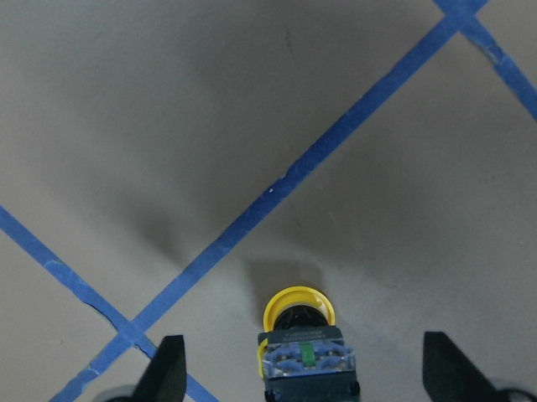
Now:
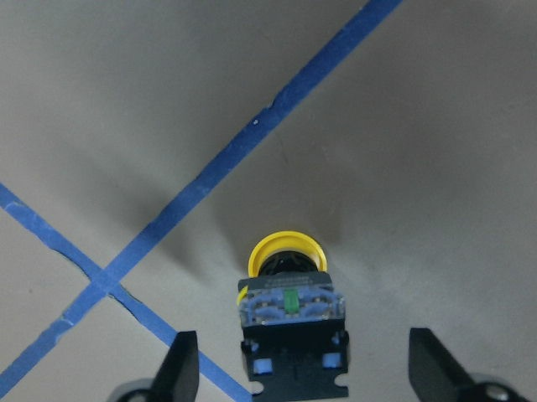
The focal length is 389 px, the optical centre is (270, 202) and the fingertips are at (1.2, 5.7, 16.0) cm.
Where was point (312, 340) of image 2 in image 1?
[327, 390]
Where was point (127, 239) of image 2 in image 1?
[154, 294]
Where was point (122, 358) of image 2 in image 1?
out of view
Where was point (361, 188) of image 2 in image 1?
[364, 248]
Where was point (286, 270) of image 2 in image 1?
[300, 324]
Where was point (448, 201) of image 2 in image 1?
[442, 259]
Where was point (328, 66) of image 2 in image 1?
[333, 144]
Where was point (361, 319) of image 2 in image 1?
[367, 368]
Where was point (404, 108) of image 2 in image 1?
[400, 178]
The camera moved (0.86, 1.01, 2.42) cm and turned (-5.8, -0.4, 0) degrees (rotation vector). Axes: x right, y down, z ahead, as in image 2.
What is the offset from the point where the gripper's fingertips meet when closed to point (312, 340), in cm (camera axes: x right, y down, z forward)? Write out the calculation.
Same point in image 1: (327, 390)
Lens distortion: small
Corrected for the turn = (327, 390) rotated by (5.8, 0.4, 0) degrees = (327, 344)
Disparity in x = 327 − 312 = 15 px
Pixels from centre = 327 − 270 = 57 px
Depth = (focal length × move right − pixels from centre × move ahead) / disparity = (389 × 0.86 − 57 × 2.42) / 15 = (334.54 − 137.94) / 15 = 196.6 / 15 = 13.1 cm
Right of the camera = (x − centre x) × depth / focal length = (312 − 270) × 13.1 / 389 = 1.4 cm
Down from the camera = (y − centre y) × depth / focal length = (340 − 202) × 13.1 / 389 = 4.6 cm
Offset = (right, down, depth) − fingertips = (1.4, 4.6, 13.1) − (1.2, 5.7, 16.0) = (0.2, -1.1, -2.9) cm
Between the fingers? maybe
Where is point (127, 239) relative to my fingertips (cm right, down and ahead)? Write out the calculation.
Same point in image 1: (154, 294)
Lens distortion: small
Corrected for the turn = (154, 294) rotated by (5.8, 0.4, 0) degrees = (159, 253)
Disparity in x = 159 − 127 = 32 px
Pixels from centre = 159 − 270 = -111 px
Depth = (focal length × move right − pixels from centre × move ahead) / disparity = (389 × 0.86 − (-111) × 2.42) / 32 = (334.54 − (-268.62)) / 32 = 603.16 / 32 = 18.8 cm
Right of the camera = (x − centre x) × depth / focal length = (127 − 270) × 18.8 / 389 = -6.9 cm
Down from the camera = (y − centre y) × depth / focal length = (239 − 202) × 18.8 / 389 = 1.8 cm
Offset = (right, down, depth) − fingertips = (-6.9, 1.8, 18.8) − (1.2, 5.7, 16.0) = (-8.1, -3.9, 2.8) cm
Between the fingers? no
